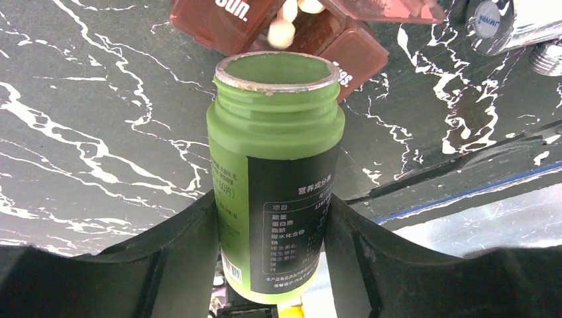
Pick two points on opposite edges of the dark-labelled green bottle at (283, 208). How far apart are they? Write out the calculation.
True size ≈ 10.5 cm
Endpoints: (269, 51), (292, 299)
Size in pixels = √((292 - 269)² + (299 - 51)²) = 249 px
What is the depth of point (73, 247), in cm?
33.2
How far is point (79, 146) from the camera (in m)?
0.184
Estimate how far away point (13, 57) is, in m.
0.128
